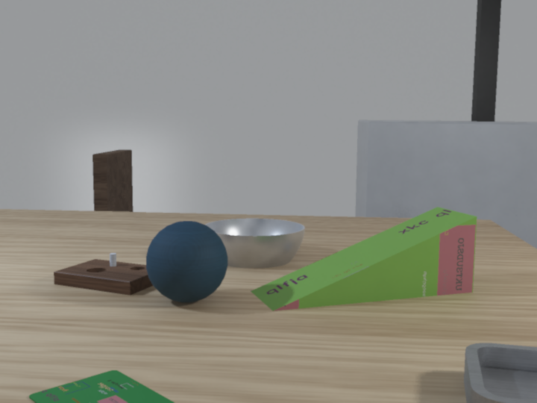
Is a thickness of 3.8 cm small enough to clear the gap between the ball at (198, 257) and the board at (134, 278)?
nope
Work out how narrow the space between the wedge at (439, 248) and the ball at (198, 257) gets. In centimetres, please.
3.4 cm
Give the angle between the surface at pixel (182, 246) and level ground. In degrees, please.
57 degrees
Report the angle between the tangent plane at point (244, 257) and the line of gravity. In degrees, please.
28 degrees
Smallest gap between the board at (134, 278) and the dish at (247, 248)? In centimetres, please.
6.7 cm
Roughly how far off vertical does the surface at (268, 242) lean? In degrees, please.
9 degrees
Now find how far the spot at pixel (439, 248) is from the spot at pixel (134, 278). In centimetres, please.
26.3 cm
